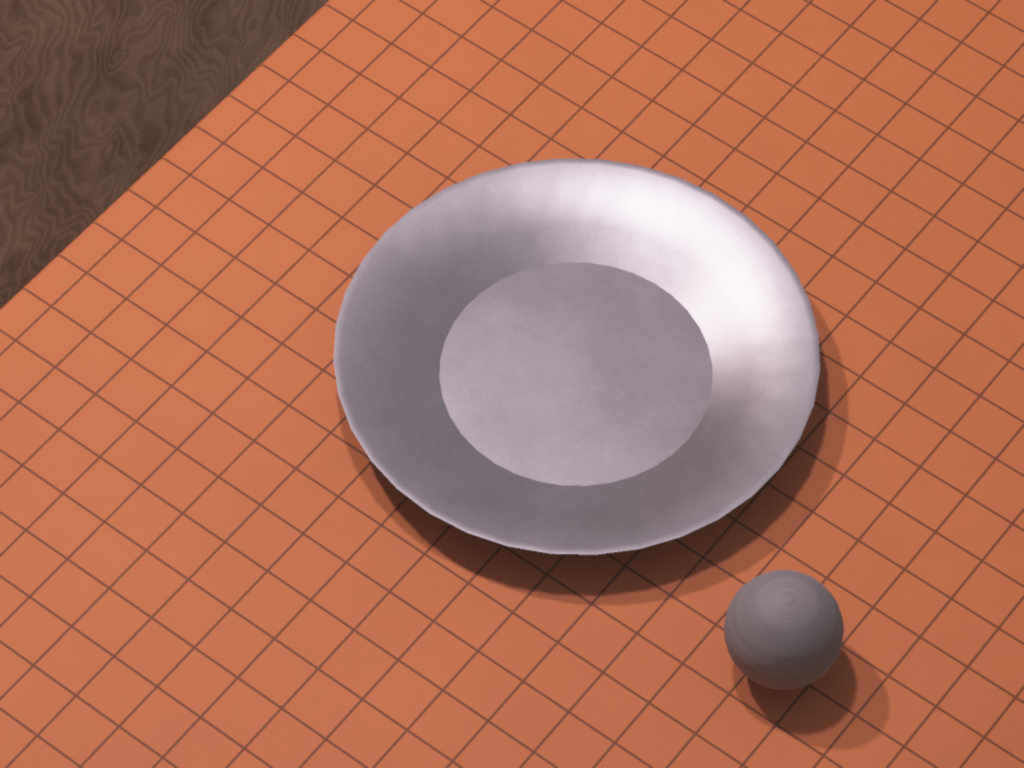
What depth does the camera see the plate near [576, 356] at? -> Approximately 1.30 m
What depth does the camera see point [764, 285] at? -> Approximately 1.30 m
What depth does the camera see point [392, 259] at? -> Approximately 1.31 m
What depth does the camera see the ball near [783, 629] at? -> Approximately 1.19 m
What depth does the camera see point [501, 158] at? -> Approximately 1.36 m
